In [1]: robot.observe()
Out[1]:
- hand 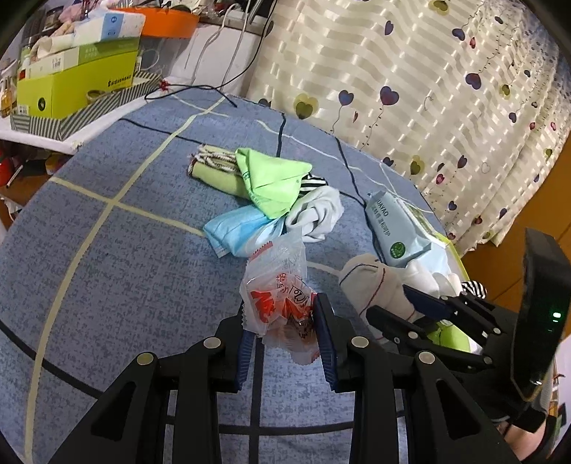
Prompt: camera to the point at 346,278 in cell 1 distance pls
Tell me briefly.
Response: 202 millimetres or so.

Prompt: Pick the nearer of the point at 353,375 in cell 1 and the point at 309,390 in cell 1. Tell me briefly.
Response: The point at 353,375 in cell 1, I think.

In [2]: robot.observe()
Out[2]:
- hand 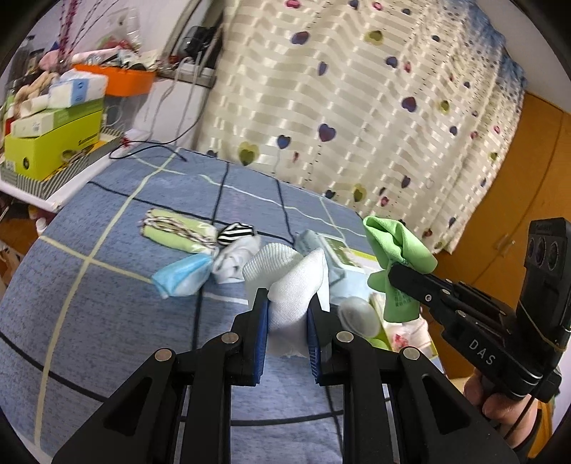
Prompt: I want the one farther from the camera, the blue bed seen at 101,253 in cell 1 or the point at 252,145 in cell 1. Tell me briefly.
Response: The point at 252,145 in cell 1 sits farther back.

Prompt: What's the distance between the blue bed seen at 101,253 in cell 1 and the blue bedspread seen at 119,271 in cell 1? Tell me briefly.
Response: It's about 26 millimetres.

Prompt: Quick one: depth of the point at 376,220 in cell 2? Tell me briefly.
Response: About 144 millimetres.

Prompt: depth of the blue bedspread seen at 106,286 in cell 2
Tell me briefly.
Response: 196 millimetres or so.

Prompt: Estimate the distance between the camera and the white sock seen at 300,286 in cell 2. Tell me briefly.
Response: Roughly 104 millimetres.

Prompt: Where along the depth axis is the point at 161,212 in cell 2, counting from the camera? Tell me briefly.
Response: Somewhere near 292 millimetres.

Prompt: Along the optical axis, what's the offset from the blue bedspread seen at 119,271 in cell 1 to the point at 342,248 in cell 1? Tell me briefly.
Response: 135 millimetres behind.

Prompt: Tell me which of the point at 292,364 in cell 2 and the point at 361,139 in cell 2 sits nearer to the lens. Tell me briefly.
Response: I'd say the point at 292,364 in cell 2.

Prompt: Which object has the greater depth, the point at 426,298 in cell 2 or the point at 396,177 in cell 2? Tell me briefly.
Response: The point at 396,177 in cell 2 is farther.

